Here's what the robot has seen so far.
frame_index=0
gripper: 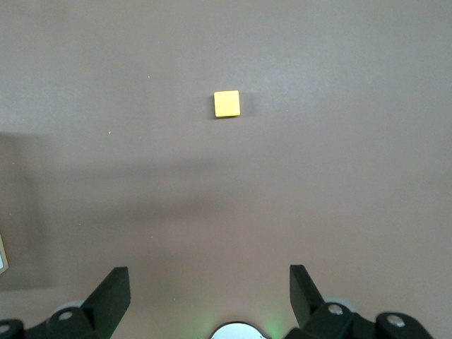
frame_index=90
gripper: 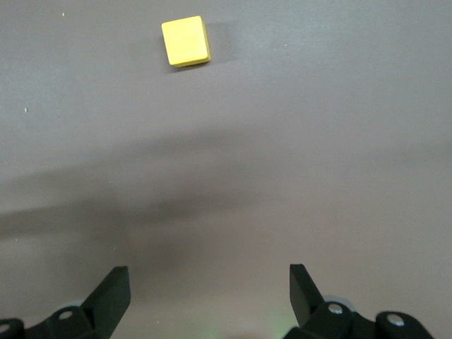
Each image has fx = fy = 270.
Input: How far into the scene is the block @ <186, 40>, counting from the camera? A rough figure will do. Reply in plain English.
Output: The block @ <186, 40> is at a depth of 340 mm.
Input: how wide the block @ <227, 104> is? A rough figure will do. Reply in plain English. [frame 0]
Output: The block @ <227, 104> measures 53 mm across.
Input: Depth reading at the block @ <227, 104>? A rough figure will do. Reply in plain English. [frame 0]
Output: The distance from the camera to the block @ <227, 104> is 558 mm.
